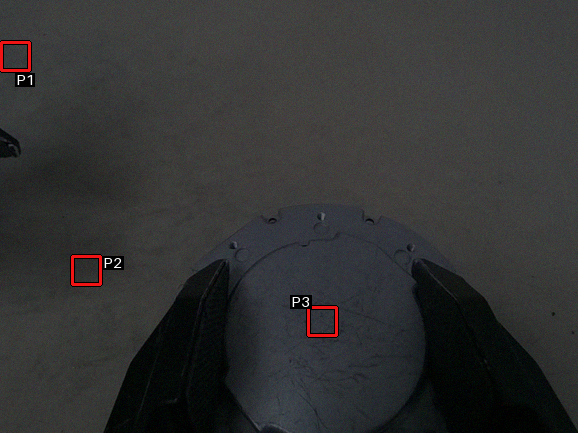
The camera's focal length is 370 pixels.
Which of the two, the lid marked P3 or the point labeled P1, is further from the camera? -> The point labeled P1
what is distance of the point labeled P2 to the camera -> 13.6 centimetres
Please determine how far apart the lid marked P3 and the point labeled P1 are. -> 27.9 centimetres
